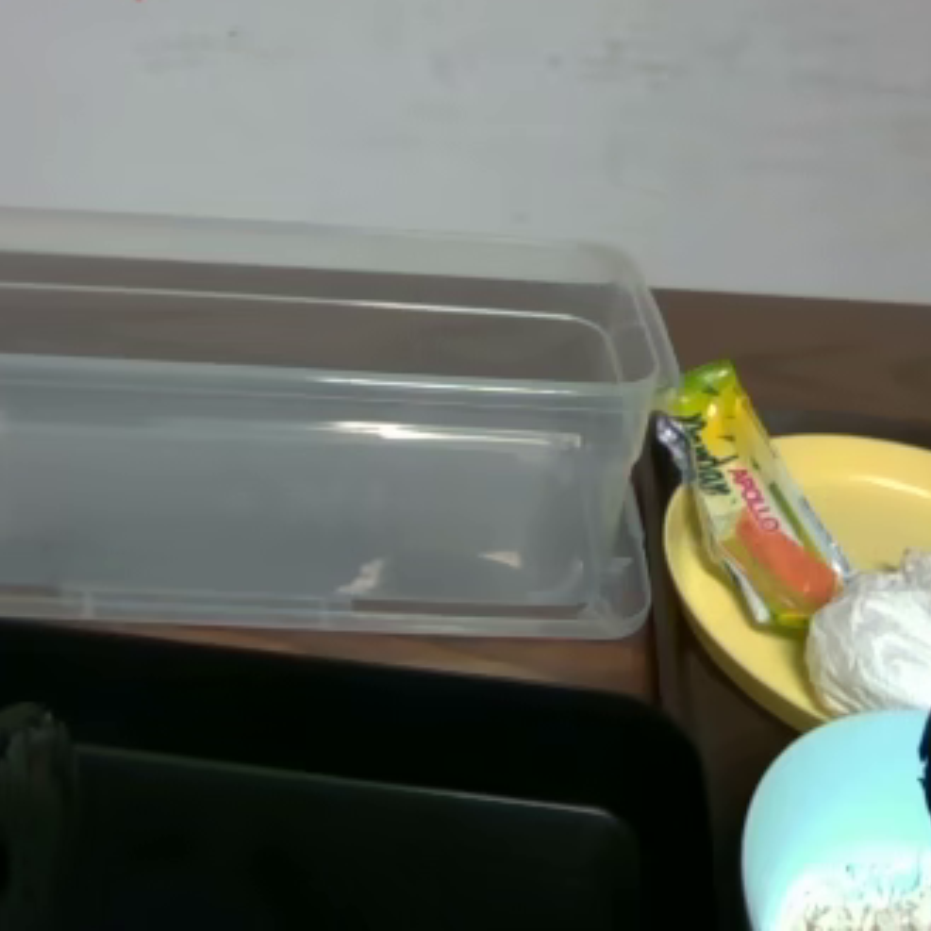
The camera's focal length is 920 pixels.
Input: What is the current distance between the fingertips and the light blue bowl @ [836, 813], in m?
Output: About 0.212 m.
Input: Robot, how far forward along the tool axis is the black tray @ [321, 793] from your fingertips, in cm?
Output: About 12.5 cm.
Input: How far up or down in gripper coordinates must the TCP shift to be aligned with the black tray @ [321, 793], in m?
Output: Down: 0.146 m.
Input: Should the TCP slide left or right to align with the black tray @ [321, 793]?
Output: Left.
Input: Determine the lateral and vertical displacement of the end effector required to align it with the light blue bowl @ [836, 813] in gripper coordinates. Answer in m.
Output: Right: 0.100 m and down: 0.146 m.
